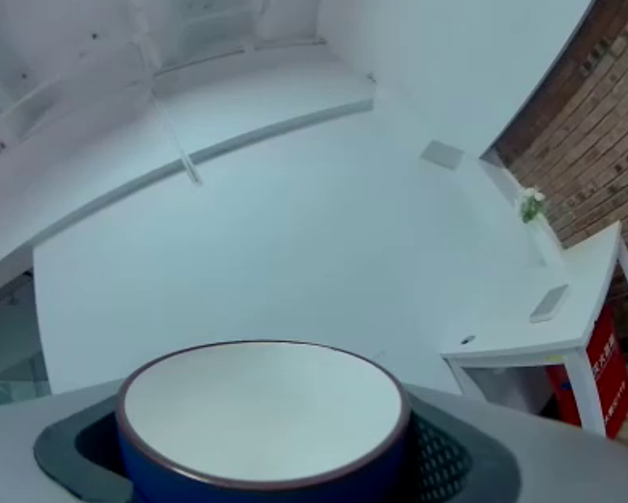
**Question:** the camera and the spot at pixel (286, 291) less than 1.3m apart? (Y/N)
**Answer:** Y.

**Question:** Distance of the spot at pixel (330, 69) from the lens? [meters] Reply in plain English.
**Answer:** Somewhere near 1.396m.

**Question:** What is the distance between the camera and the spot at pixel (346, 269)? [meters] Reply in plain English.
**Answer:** 0.945m from the camera.

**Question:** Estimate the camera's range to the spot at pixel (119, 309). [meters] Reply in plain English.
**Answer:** Around 0.713m.

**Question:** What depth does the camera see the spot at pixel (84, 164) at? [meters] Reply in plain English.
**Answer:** About 0.852m from the camera.

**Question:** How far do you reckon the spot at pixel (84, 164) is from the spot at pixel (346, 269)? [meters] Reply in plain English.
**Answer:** Approximately 1.354m.

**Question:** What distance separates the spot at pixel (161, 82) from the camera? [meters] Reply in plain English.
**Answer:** Estimated at 1.130m.

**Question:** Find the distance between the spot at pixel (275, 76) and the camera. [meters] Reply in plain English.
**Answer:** I'd say 1.278m.

